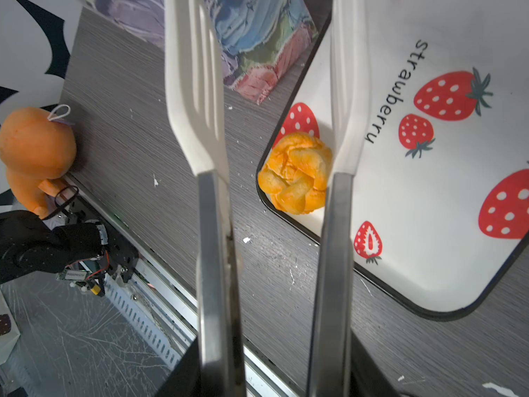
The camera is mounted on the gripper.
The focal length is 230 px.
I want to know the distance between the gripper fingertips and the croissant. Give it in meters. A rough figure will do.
0.18m

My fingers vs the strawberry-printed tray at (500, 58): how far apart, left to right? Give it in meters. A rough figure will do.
right: 0.21m

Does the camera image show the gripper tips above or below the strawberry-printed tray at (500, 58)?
below

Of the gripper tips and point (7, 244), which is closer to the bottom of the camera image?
the gripper tips

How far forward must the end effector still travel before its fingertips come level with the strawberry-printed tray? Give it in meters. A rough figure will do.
0.19m

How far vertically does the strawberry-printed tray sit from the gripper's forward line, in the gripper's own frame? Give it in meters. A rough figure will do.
up: 0.09m

